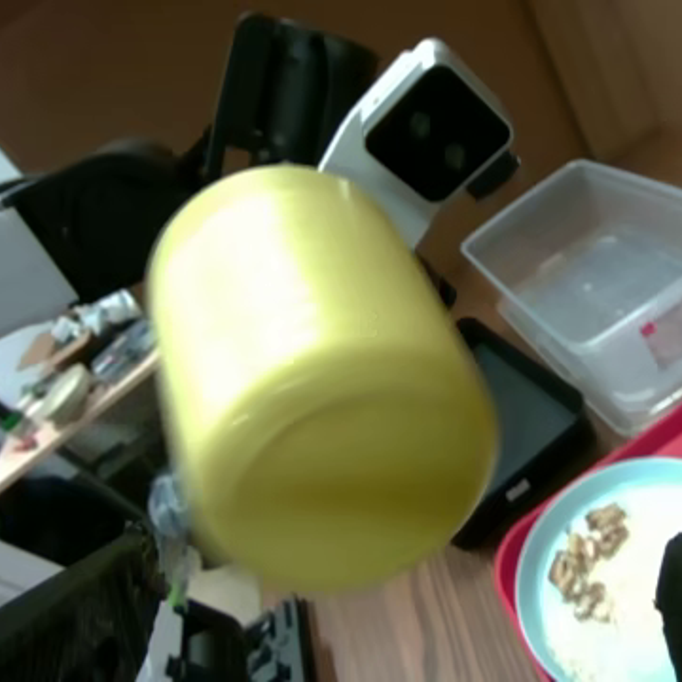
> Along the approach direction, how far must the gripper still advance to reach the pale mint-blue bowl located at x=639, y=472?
Around 32.8 centimeters.
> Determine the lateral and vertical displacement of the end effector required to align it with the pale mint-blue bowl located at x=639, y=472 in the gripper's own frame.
18.0 centimeters to the right / 22.7 centimeters down.
